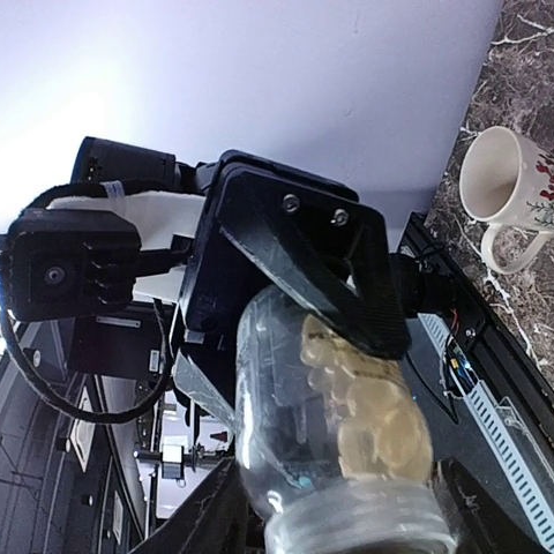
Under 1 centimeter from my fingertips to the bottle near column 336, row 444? no
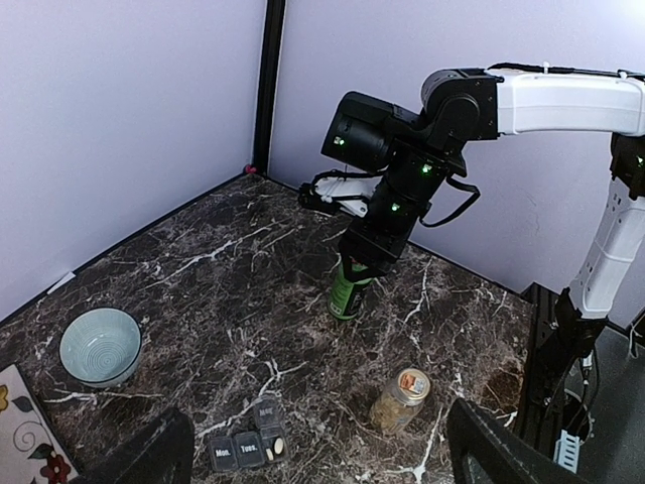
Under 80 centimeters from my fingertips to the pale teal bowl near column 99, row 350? yes
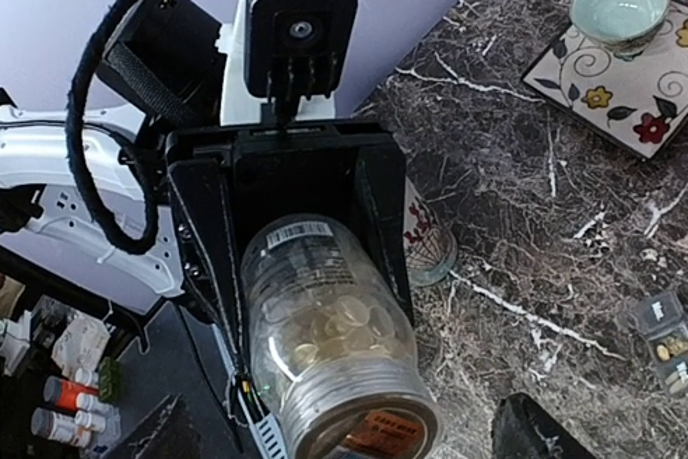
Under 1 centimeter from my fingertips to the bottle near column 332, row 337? no
